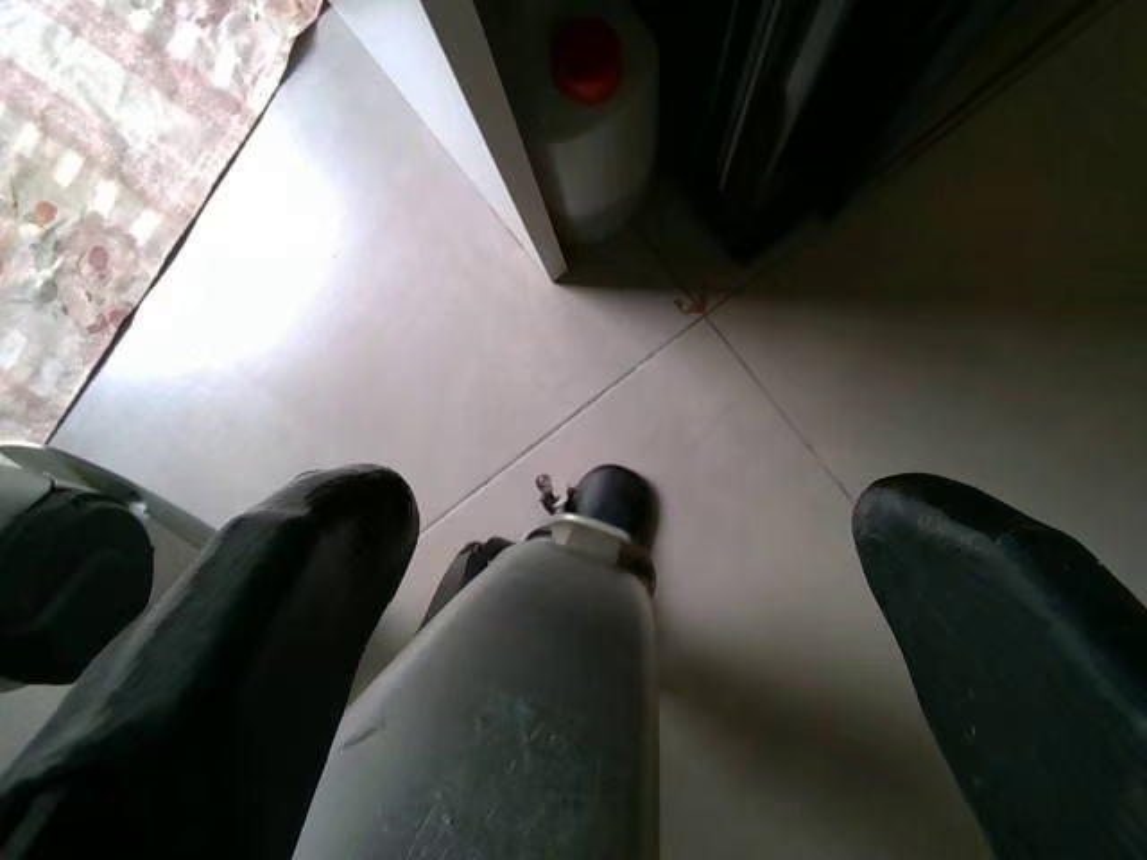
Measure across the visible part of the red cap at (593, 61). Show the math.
Physical size ≈ 4.1 cm
Edges: (552, 61), (622, 61)
Apparent size = 622 − 552 = 70 px
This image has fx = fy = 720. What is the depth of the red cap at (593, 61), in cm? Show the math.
Distance = focal length × physical size ÷ apparent size = 720 × 4.1 ÷ 70 = 42.2 cm
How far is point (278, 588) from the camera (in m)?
0.067
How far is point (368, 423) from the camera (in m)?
0.657
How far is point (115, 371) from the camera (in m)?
0.687
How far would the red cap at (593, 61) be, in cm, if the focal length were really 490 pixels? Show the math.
Distance = focal length × physical size ÷ apparent size = 490 × 4.1 ÷ 70 = 28.7 cm
